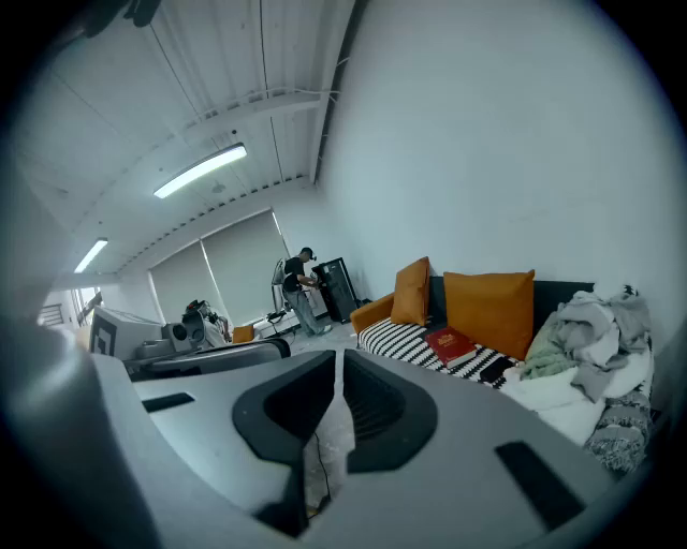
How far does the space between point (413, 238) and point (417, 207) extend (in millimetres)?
270

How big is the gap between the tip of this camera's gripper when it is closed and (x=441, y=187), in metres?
1.109

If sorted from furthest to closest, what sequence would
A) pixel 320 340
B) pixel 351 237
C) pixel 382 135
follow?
1. pixel 351 237
2. pixel 320 340
3. pixel 382 135

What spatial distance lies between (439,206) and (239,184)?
10.029 ft

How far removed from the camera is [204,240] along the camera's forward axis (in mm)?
2697

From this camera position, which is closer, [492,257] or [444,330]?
[492,257]

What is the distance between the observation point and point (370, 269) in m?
2.353

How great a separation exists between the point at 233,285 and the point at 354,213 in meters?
2.697

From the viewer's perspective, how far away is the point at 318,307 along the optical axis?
3113mm

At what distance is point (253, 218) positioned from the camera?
2.909 m

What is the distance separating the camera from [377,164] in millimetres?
1288

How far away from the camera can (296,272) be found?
2338 mm

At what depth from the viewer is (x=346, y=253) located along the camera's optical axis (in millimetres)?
3104

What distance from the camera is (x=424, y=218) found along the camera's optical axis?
1.081m

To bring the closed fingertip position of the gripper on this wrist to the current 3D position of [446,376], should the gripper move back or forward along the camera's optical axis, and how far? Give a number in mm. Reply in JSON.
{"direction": "back", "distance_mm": 43}

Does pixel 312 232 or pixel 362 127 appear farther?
pixel 312 232

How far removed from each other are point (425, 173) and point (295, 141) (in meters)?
2.041

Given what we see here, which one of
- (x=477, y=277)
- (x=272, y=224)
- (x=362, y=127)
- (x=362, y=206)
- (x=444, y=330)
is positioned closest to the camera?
(x=477, y=277)

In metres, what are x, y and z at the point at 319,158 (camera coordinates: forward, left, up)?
(2.391, 0.416, 1.939)

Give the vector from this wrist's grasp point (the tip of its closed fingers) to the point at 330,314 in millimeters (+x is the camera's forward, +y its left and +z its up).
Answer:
(2763, 245, -705)

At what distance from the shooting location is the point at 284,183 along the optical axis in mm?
2910

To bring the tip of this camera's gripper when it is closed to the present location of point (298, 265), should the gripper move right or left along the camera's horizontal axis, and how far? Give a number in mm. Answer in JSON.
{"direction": "left", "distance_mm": 662}

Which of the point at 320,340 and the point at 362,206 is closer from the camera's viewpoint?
the point at 362,206

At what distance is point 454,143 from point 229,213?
3.589 metres

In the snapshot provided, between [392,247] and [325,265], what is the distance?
1168mm

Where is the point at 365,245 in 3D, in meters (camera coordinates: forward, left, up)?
(2.204, -0.296, 0.385)

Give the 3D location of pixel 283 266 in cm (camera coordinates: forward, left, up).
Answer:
(230.1, 88.3, 9.4)
